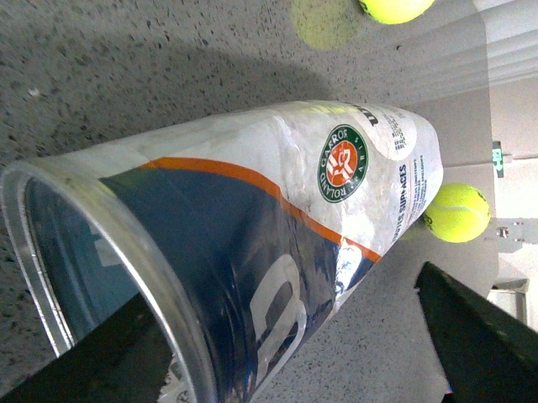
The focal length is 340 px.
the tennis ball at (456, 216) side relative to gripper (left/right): right
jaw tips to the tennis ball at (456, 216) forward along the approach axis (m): 0.225
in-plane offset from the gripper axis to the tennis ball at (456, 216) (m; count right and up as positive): 0.192, -0.117
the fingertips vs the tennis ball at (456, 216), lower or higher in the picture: lower
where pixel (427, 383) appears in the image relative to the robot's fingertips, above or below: below
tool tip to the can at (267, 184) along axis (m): 0.007
